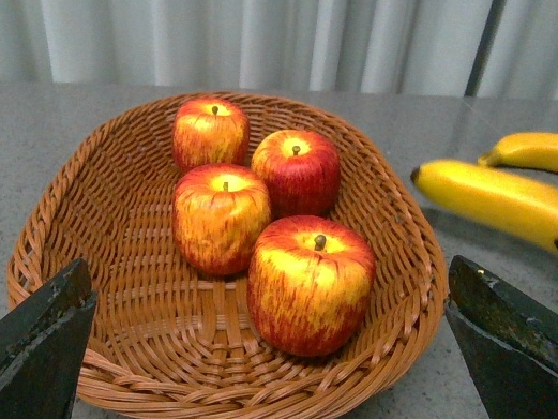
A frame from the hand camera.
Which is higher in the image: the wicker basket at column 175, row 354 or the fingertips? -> the fingertips
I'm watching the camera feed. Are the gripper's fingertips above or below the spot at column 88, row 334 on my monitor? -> above
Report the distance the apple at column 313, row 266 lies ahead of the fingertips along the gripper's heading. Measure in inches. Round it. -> about 3 inches
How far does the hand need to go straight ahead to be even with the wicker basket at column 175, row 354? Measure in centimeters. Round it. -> about 8 centimeters
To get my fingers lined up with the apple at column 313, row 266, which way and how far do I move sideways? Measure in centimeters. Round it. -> 3 centimeters to the right
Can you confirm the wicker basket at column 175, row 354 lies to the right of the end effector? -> no
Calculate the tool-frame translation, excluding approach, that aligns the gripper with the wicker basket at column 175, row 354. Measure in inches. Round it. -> 1 inch to the left and 5 inches down
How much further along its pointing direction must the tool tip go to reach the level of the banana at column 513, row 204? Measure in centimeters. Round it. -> about 18 centimeters
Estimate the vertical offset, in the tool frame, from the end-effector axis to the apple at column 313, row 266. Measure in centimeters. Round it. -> 7 centimeters down
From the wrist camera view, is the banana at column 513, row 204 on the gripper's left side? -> no
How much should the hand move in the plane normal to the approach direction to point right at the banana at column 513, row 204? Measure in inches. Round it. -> 8 inches to the right, then 4 inches down
